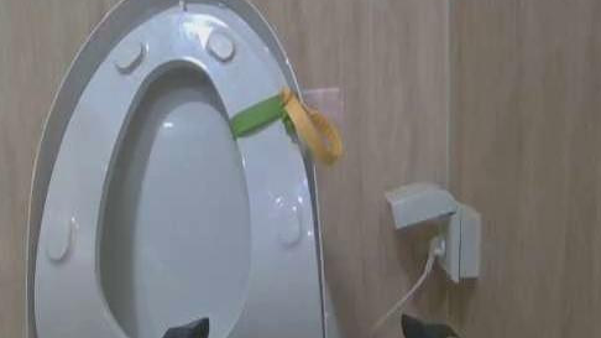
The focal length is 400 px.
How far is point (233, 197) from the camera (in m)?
0.583
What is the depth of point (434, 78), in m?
0.846
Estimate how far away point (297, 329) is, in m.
0.497
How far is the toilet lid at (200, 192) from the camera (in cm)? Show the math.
True size ≈ 38.5 cm
Edge pixels: (32, 206), (311, 184)
Size in pixels = sqrt((311 - 32)^2 + (206 - 184)^2) = 280 px
Distance = focal length * true size / size in pixels = 400 * 38.5 / 280 = 55.0 cm
